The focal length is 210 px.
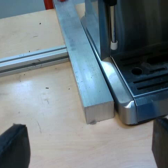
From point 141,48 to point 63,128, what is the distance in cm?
21.8

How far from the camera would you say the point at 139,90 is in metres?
0.349

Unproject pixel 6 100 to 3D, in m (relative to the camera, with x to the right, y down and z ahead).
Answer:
(-0.160, 0.035, 0.443)

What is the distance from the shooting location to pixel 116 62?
40.2cm

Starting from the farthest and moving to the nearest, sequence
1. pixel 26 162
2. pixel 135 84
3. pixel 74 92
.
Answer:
1. pixel 74 92
2. pixel 135 84
3. pixel 26 162

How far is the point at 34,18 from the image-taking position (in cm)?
67.4

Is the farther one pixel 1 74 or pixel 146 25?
pixel 1 74

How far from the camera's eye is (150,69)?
381 mm

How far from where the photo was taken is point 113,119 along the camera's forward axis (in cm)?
38.2

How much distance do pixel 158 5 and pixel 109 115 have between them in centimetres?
20.7

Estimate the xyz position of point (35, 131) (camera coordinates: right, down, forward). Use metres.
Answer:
(-0.087, 0.086, 0.383)

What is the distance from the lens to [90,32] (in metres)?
0.482

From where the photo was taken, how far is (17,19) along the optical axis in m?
0.677

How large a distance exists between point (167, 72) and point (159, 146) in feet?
0.950

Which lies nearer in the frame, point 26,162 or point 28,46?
point 26,162

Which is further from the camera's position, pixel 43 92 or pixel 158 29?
pixel 43 92

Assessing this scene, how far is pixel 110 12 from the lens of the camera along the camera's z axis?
350 mm

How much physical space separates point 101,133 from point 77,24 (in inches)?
11.26

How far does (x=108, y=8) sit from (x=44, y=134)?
0.240 metres

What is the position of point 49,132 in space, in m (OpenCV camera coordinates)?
(-0.062, 0.086, 0.379)

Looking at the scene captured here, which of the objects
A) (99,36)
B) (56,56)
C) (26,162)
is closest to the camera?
(26,162)

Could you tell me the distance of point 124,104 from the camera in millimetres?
339

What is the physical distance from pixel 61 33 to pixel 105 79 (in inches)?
9.40
